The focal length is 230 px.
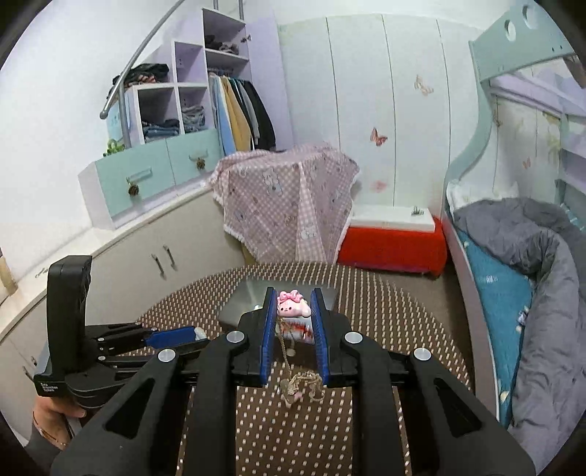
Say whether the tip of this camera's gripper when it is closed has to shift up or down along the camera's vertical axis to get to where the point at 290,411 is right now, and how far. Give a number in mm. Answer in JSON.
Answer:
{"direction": "down", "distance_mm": 159}

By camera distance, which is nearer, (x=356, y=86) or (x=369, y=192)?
(x=356, y=86)

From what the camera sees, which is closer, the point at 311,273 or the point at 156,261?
the point at 311,273

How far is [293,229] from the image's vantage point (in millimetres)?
1029

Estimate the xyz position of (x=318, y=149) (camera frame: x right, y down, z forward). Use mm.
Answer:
(160, -528, 1265)

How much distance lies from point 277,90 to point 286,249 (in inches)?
43.83

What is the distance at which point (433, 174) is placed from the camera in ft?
4.22

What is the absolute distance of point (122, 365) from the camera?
0.375 feet

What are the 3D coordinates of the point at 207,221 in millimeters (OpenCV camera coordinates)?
(-402, -86, 1050)

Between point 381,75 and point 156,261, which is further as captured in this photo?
point 381,75

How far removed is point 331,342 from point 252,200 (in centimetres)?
104.1

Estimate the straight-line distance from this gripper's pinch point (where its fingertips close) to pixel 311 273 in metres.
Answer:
0.31

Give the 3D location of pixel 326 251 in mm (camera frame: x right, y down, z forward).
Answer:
(176, 58, 1111)

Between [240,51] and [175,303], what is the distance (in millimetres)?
1734

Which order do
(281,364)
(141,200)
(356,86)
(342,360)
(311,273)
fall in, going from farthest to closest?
(356,86), (141,200), (311,273), (281,364), (342,360)

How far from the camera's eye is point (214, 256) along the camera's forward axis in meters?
1.11

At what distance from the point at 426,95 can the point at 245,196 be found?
130.0cm

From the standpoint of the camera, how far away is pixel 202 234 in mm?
1021

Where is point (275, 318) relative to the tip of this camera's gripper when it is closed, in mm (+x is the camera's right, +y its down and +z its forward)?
(-8, 1, -24)

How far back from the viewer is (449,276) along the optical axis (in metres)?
1.27

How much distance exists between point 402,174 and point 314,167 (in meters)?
0.76

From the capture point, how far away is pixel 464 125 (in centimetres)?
102.2

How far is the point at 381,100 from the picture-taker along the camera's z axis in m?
1.20

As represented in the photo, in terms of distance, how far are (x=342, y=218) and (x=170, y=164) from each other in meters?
0.99

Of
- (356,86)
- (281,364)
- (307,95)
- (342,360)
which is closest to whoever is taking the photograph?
(342,360)

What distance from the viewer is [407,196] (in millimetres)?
1436

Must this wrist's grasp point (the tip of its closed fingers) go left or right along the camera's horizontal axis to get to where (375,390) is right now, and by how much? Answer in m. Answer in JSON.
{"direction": "right", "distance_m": 0.023}
